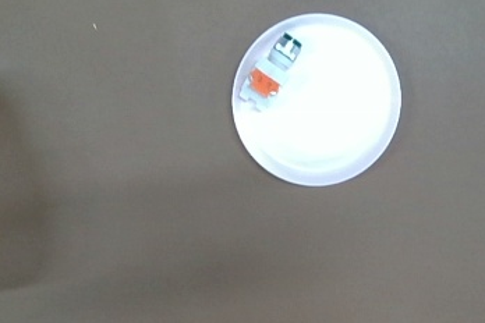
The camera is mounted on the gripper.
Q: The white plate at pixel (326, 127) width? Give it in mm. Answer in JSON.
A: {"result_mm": 187}
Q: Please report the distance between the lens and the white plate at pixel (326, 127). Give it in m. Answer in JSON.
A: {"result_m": 0.611}
